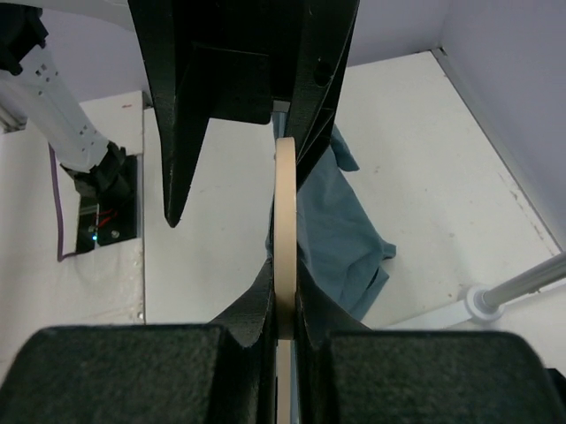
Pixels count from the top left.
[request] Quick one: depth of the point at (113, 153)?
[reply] 59.3 centimetres
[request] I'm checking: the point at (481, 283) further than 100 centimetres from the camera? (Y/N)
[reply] N
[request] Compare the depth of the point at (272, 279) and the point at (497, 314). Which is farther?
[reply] The point at (497, 314)
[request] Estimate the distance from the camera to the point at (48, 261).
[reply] 62.7 centimetres
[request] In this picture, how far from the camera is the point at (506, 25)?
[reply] 64.4 centimetres
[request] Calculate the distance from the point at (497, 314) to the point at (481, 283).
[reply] 5.0 centimetres
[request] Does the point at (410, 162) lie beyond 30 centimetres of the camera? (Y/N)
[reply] Y
